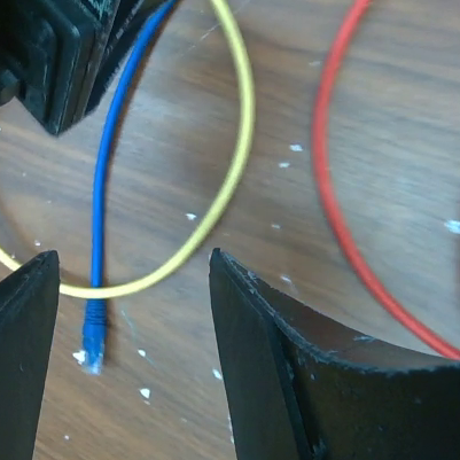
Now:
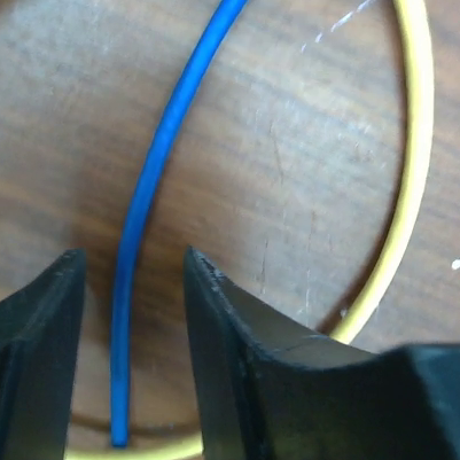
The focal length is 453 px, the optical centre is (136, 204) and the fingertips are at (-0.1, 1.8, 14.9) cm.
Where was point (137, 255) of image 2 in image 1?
[104, 173]
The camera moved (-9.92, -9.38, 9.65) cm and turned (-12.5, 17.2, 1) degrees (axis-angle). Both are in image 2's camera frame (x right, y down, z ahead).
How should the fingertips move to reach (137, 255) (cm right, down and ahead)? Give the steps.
In image 1: (104, 173)
Lens distortion: small
Without the rotation = (104, 173) rotated by (12.5, -17.2, -1) degrees = (-47, 66)
Parallax in y = 66 - 255 = -189 px
Pixels from centre = 66 - 204 = -138 px
Depth = (focal length * move down - pixels from centre * move ahead) / parallax = (453 * (-9.38) - (-138) * 9.65) / (-189) = (-4249.14 - (-1331.7)) / (-189) = -2917.44 / (-189) = 15.4 cm
Right of the camera = (x - centre x) * depth / focal length = (137 - 136) * 15.4 / 453 = 0.0 cm
Down from the camera = (y - centre y) * depth / focal length = (255 - 204) * 15.4 / 453 = 1.7 cm
From the fingertips = (right, down, depth) - fingertips = (0.0, 1.7, 15.4) - (-0.1, 1.8, 14.9) = (0.1, -0.1, 0.5) cm
Between the fingers? yes
